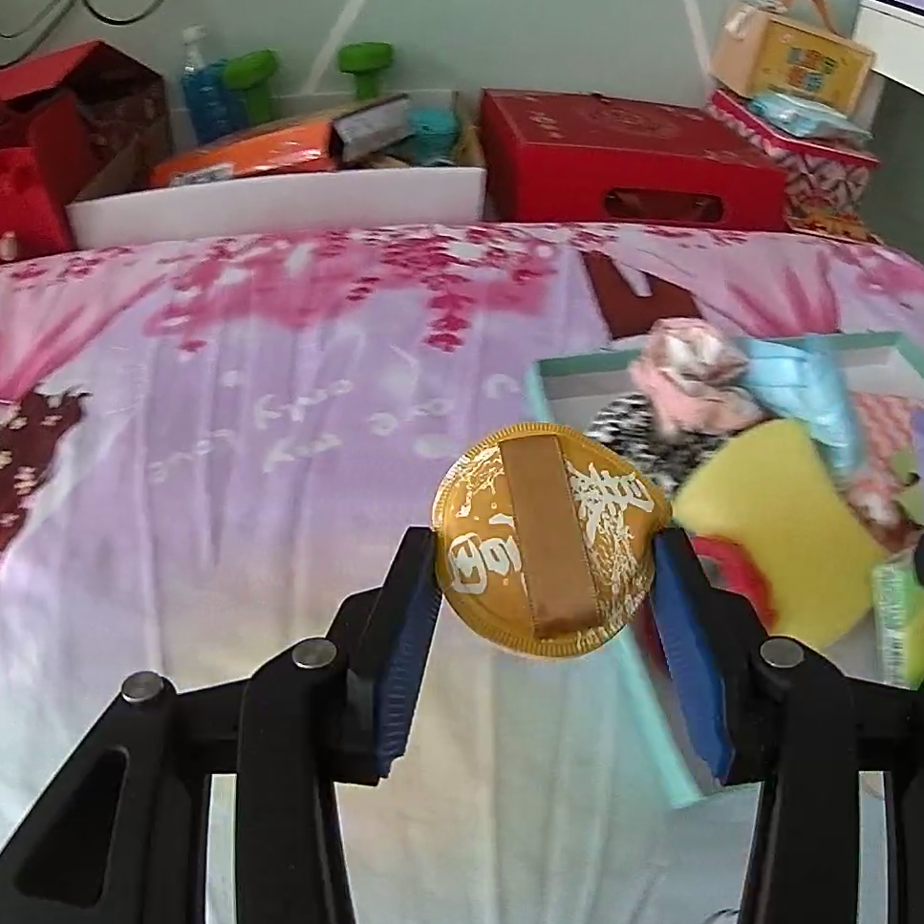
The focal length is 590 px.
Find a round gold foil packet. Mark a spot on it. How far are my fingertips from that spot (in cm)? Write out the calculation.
Where the fingertips would meet: at (538, 547), depth ≈ 13.1 cm
Round gold foil packet: at (547, 539), depth ≈ 11.3 cm
Ahead = object depth - fingertip depth = 11.3 - 13.1 = -1.8 cm
Right of the fingertips ≈ 0.2 cm
Down from the fingertips ≈ -0.6 cm
Distance = √(ahead² + right² + down²) = √((-1.8)² + 0.2² + (-0.6)²) = 1.9 cm
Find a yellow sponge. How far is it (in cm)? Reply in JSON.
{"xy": [783, 547], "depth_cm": 22.3}
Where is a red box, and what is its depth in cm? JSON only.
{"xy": [628, 158], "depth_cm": 57.8}
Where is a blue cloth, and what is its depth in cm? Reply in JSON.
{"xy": [806, 387], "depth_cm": 23.6}
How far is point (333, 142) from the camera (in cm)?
45.4
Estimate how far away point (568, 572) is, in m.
0.11
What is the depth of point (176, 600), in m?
0.21
